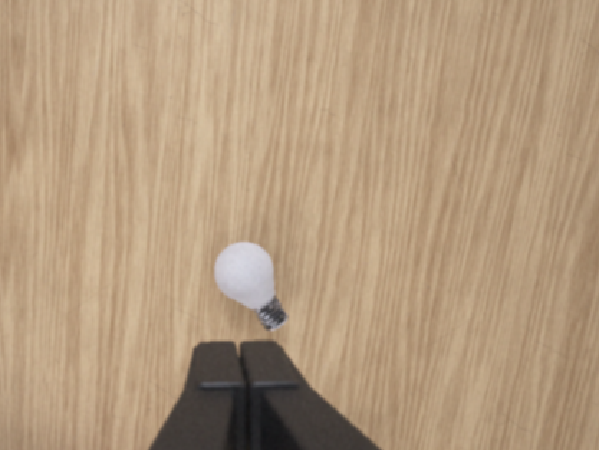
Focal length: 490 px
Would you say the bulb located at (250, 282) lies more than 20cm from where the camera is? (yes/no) Yes.
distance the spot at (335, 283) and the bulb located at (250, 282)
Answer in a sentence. A string stretched from the spot at (335, 283) to the bulb located at (250, 282) would measure 6.6cm.
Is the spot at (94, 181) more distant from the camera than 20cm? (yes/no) Yes.
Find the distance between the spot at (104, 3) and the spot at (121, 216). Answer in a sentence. The direct distance between the spot at (104, 3) and the spot at (121, 216) works out to 12.0cm.
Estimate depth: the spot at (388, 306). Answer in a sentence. The depth at the spot at (388, 306) is 32.1cm.
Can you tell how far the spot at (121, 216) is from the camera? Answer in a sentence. The distance from the camera to the spot at (121, 216) is 28.1cm.
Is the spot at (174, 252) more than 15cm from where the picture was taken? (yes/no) Yes.
